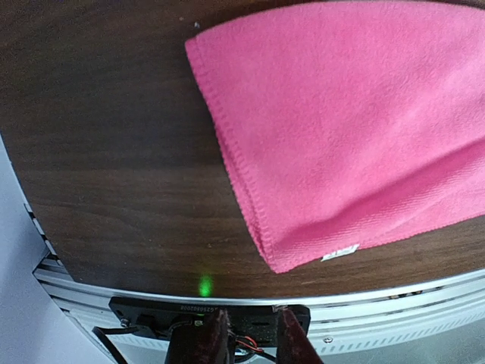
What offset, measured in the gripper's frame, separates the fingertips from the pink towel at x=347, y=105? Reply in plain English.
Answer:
Roughly 4.8 centimetres right, 7.7 centimetres up and 6.1 centimetres forward.
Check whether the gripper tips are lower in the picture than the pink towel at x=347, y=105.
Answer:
Yes.
